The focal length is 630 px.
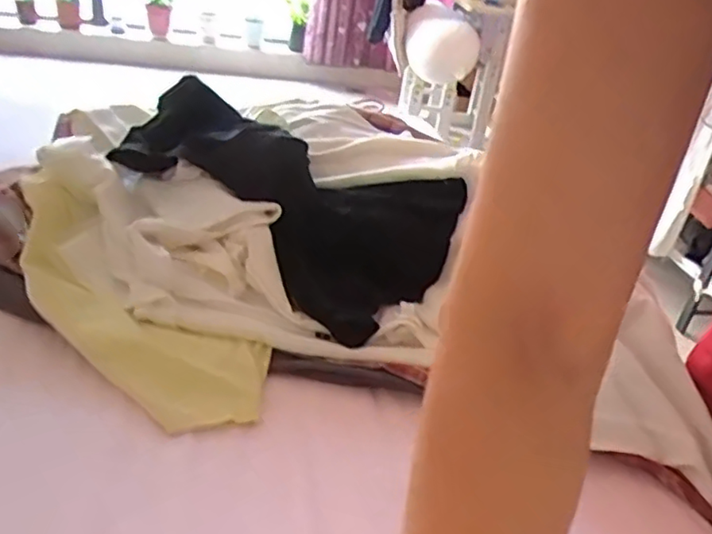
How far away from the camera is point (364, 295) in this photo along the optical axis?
635 millimetres

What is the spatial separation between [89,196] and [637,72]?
0.585m

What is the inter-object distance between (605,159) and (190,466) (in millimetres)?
379

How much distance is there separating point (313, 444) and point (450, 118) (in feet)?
7.775

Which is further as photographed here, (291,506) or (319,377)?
(319,377)

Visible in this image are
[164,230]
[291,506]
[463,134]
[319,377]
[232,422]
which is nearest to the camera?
[291,506]

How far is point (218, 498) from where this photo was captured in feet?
1.491

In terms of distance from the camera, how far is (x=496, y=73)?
2.577 metres

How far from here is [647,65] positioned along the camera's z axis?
215 mm

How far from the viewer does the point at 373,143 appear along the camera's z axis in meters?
0.774

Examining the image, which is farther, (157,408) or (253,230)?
(253,230)

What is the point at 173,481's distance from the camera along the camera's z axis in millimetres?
464

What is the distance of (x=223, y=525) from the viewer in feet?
1.431

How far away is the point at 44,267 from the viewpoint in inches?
23.45

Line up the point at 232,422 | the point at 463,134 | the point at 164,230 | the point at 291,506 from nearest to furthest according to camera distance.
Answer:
the point at 291,506
the point at 232,422
the point at 164,230
the point at 463,134

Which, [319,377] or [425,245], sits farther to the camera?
[425,245]

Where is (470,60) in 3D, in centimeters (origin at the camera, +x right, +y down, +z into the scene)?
(41.2, -74.1, 227.7)

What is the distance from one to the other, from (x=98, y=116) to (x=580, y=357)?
72.3cm

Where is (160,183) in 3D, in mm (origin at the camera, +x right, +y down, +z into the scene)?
(-222, -96, 723)

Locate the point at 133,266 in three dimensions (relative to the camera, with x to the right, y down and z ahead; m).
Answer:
(-0.209, 0.000, 0.595)

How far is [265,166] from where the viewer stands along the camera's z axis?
0.698m

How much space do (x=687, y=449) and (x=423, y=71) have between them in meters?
1.922
